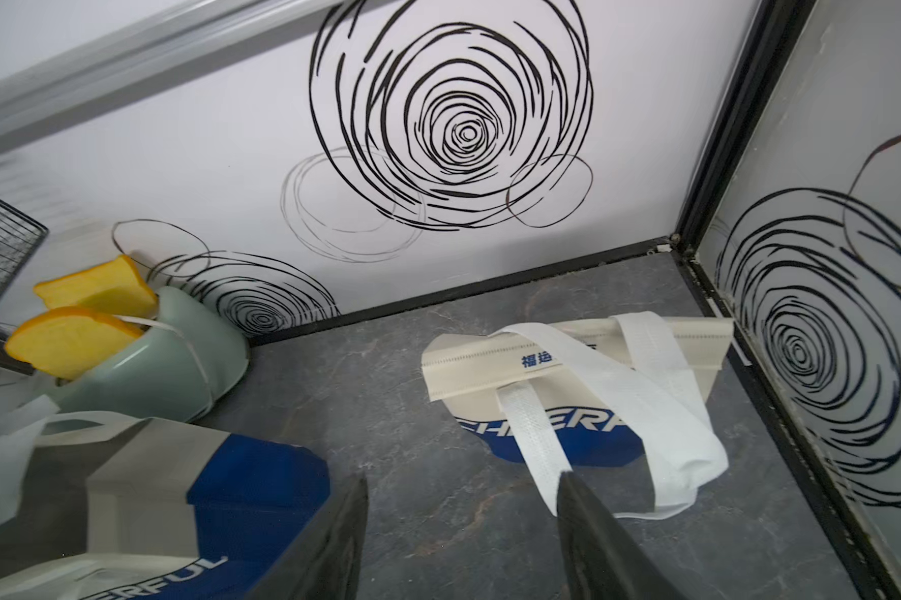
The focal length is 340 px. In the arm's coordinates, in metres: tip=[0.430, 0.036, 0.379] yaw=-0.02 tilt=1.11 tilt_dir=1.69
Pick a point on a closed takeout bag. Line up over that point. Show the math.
Closed takeout bag: pixel (574, 403)
Where the gripper would land: (552, 541)
Gap right in the image ≈ 0.041 m
Gap up in the image ≈ 0.081 m
Image right, in the arm's axes = (cos(yaw), sin(yaw)) = (cos(-0.02), sin(-0.02)) = (1.000, -0.020)
Image up, in the arm's axes = (-sin(yaw), cos(yaw)) = (0.020, 1.000)
Move = gap right × image right + gap up × image up = 0.041 × (1.000, -0.020) + 0.081 × (0.020, 1.000) = (0.043, 0.080) m
Goal = tip + move = (0.430, 0.036) + (0.043, 0.080) = (0.473, 0.116) m
Distance to move = √(0.043² + 0.080²) = 0.091 m
Lined up before the move (within 0.02 m)? 0.091 ≥ 0.02, so no
